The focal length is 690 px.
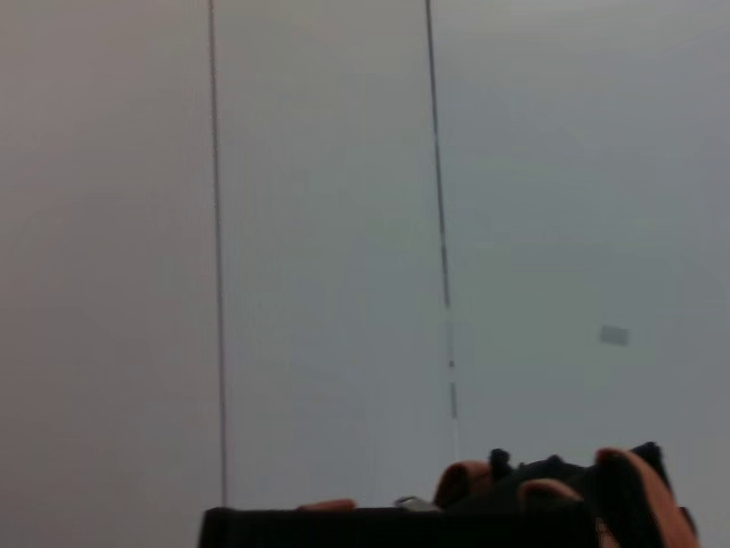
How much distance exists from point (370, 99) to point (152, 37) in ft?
0.884

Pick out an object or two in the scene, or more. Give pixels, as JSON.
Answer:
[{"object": "handles", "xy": [658, 489]}]

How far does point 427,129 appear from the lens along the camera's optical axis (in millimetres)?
840

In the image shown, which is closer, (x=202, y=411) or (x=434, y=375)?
(x=202, y=411)

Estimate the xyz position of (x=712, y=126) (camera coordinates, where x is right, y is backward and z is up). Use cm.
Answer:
(39.7, -78.5, 16.9)

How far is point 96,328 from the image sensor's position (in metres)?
0.574

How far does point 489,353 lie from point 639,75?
373mm

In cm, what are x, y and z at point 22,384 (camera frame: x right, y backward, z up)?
(-25.7, -54.0, -8.2)

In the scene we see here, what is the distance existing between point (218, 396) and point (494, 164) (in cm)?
46.9

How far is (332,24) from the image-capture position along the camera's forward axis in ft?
2.608

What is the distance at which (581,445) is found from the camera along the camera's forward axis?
0.833 metres

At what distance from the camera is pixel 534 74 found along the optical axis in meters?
0.887

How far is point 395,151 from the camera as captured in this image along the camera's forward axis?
81.4 centimetres

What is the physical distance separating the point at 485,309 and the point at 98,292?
0.471m

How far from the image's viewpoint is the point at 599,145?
0.844 metres

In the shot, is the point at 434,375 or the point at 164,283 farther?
the point at 434,375

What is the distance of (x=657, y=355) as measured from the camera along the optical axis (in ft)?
2.625

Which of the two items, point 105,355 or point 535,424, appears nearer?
point 105,355
